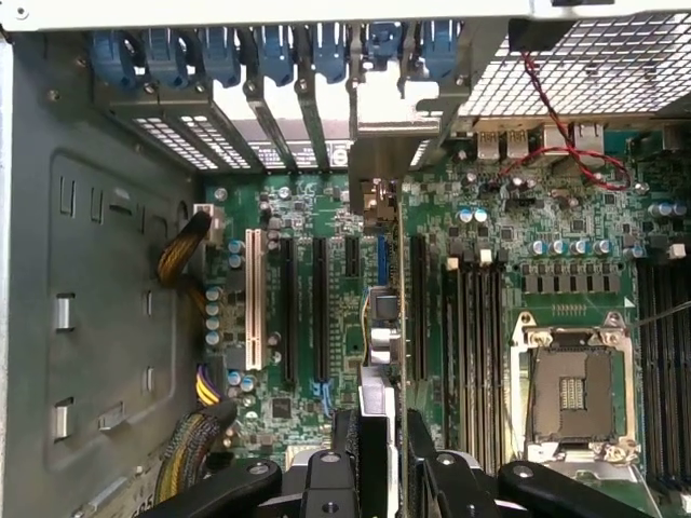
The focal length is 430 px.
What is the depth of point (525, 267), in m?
0.269
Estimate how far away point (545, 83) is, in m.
0.200
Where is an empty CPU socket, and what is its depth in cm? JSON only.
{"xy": [572, 394], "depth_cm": 26.4}
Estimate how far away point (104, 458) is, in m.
0.176
